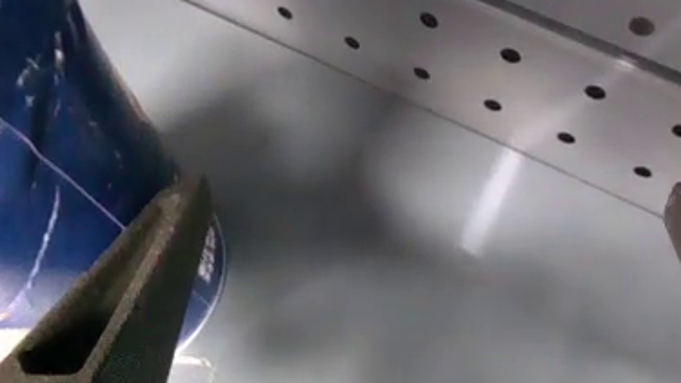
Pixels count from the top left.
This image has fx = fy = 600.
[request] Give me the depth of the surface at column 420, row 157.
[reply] Somewhere near 8.4 inches.
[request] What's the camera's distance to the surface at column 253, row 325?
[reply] Looks like 7.7 inches.
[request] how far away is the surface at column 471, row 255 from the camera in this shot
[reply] That's 8.0 inches.
